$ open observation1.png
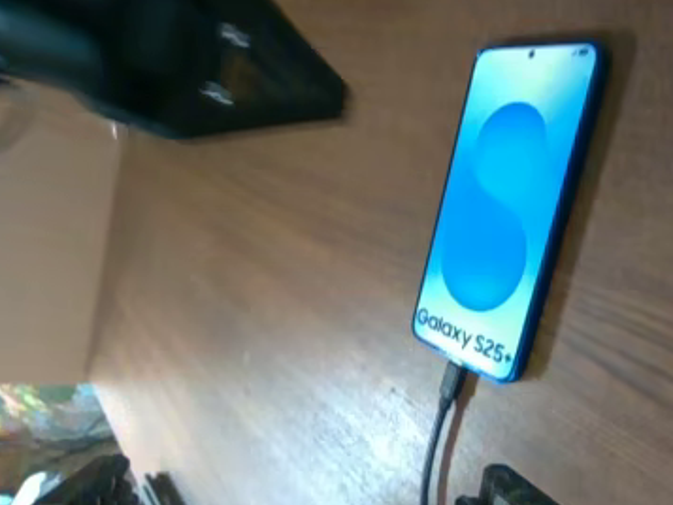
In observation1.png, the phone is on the right.
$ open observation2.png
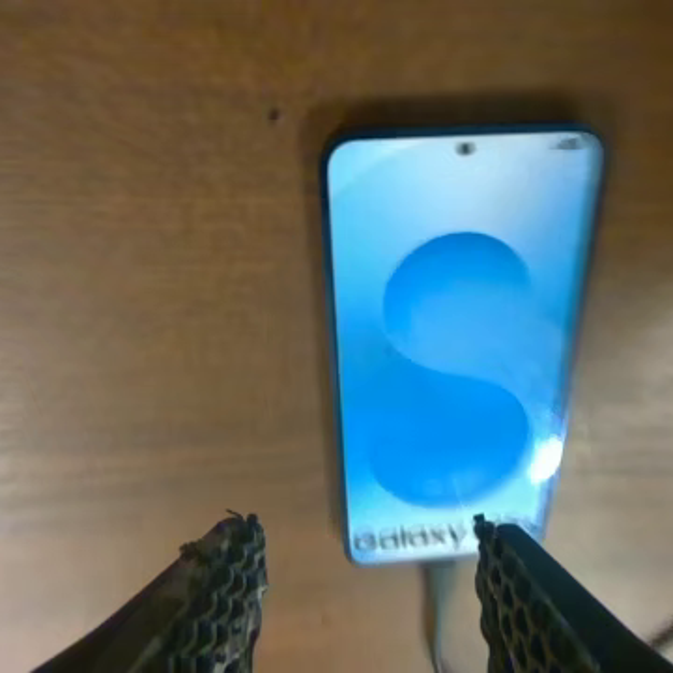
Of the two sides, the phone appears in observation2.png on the right.
